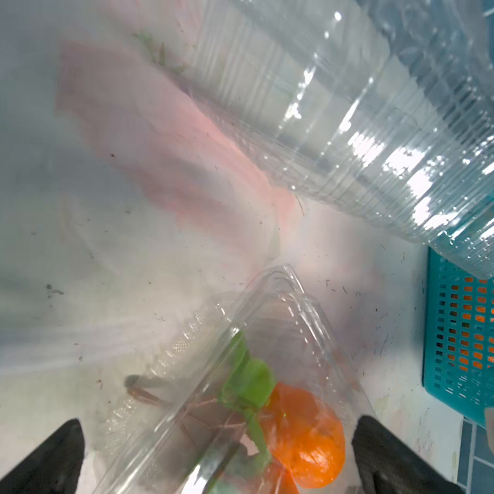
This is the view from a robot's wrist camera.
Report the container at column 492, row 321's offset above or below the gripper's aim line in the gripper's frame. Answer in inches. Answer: down by 4.6 inches
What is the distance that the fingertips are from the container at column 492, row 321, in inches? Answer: 15.5 inches
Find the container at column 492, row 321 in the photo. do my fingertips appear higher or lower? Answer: lower
